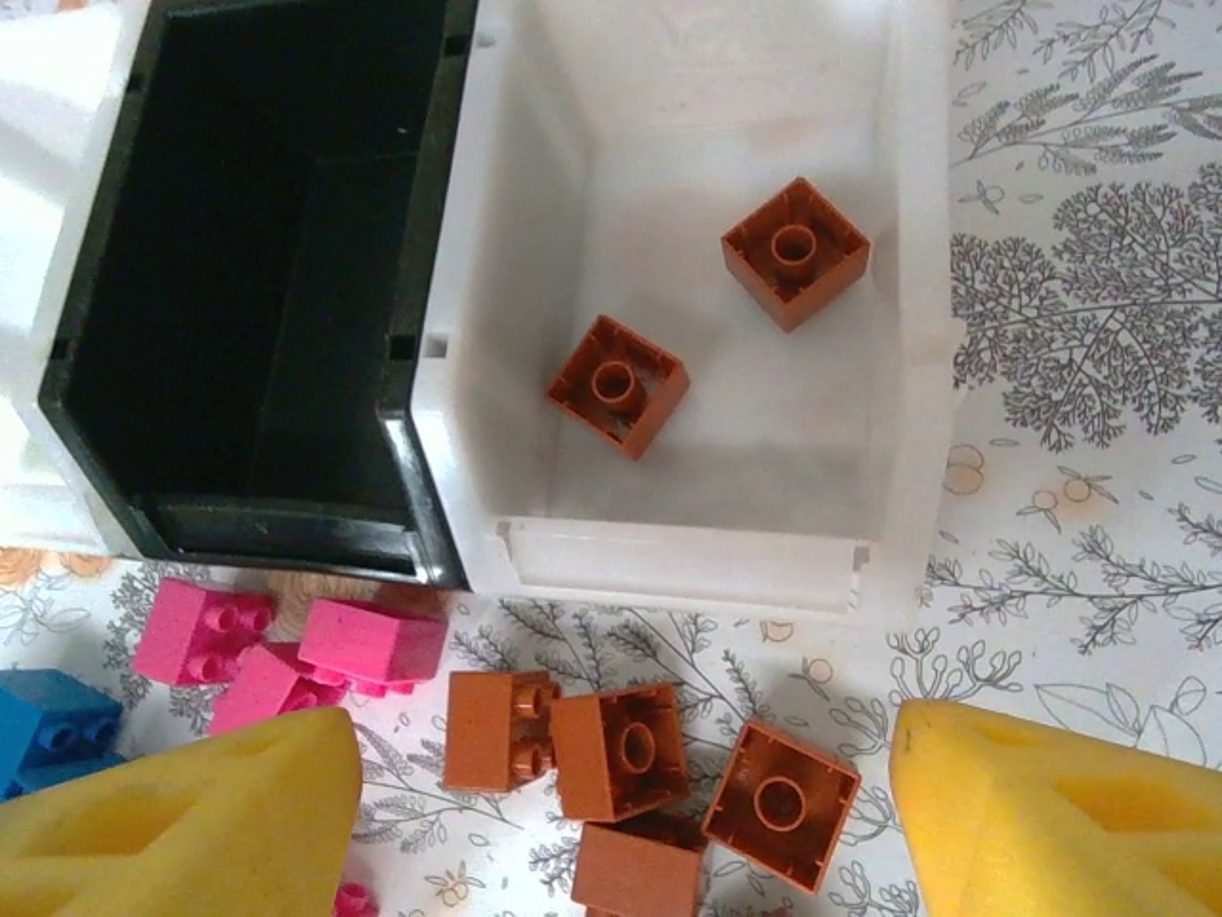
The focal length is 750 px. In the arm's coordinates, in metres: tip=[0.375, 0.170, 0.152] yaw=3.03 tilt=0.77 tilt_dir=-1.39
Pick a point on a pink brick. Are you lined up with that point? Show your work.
Pink brick: at (197, 631)
Going straight down, the gripper lands at: (744, 706)
Error right in the image ≈ -0.170 m
Error up in the image ≈ 0.024 m
Image right, in the arm's axes = (cos(yaw), sin(yaw)) = (cos(3.03), sin(3.03)) = (-0.994, 0.111)
Image up, in the arm's axes = (-sin(yaw), cos(yaw)) = (-0.111, -0.994)
Move = error right * image right + error up * image up = -0.170 * (-0.994, 0.111) + 0.024 * (-0.111, -0.994) = (0.166, -0.043) m
Goal = tip + move = (0.375, 0.170) + (0.166, -0.043) = (0.541, 0.127) m
Length of the move = sqrt(0.166^2 + (-0.043)^2) = 0.171 m
Lined up (within 0.02 m)? 0.171 >= 0.02, so no
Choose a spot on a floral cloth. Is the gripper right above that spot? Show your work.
Floral cloth: at (1072, 612)
Going straight down, the gripper lands at: (744, 706)
Error right in the image ≈ 0.091 m
Error up in the image ≈ 0.023 m
Image right, in the arm's axes = (cos(yaw), sin(yaw)) = (cos(3.03), sin(3.03)) = (-0.994, 0.111)
Image up, in the arm's axes = (-sin(yaw), cos(yaw)) = (-0.111, -0.994)
Move = error right * image right + error up * image up = 0.091 * (-0.994, 0.111) + 0.023 * (-0.111, -0.994) = (-0.093, -0.013) m
Goal = tip + move = (0.375, 0.170) + (-0.093, -0.013) = (0.282, 0.157) m
Length of the move = sqrt((-0.093)^2 + (-0.013)^2) = 0.094 m
Lined up (within 0.02 m)? 0.094 >= 0.02, so no
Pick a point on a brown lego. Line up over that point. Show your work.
Brown lego: at (795, 253)
Going straight down, the gripper lands at: (744, 706)
Error right in the image ≈ 0.026 m
Error up in the image ≈ 0.133 m
Image right, in the arm's axes = (cos(yaw), sin(yaw)) = (cos(3.03), sin(3.03)) = (-0.994, 0.111)
Image up, in the arm's axes = (-sin(yaw), cos(yaw)) = (-0.111, -0.994)
Move = error right * image right + error up * image up = 0.026 * (-0.994, 0.111) + 0.133 * (-0.111, -0.994) = (-0.041, -0.129) m
Goal = tip + move = (0.375, 0.170) + (-0.041, -0.129) = (0.334, 0.041) m
Length of the move = sqrt((-0.041)^2 + (-0.129)^2) = 0.135 m
Lined up before the move (within 0.02 m)? 0.135 >= 0.02, so no
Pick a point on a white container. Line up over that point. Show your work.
White container: at (631, 125)
Going straight down, the gripper lands at: (744, 706)
Error right in the image ≈ -0.026 m
Error up in the image ≈ 0.200 m
Image right, in the arm's axes = (cos(yaw), sin(yaw)) = (cos(3.03), sin(3.03)) = (-0.994, 0.111)
Image up, in the arm's axes = (-sin(yaw), cos(yaw)) = (-0.111, -0.994)
Move = error right * image right + error up * image up = -0.026 * (-0.994, 0.111) + 0.200 * (-0.111, -0.994) = (0.004, -0.202) m
Goal = tip + move = (0.375, 0.170) + (0.004, -0.202) = (0.379, -0.032) m
Length of the move = sqrt(0.004^2 + (-0.202)^2) = 0.202 m
Lined up before the move (within 0.02 m)? 0.202 >= 0.02, so no
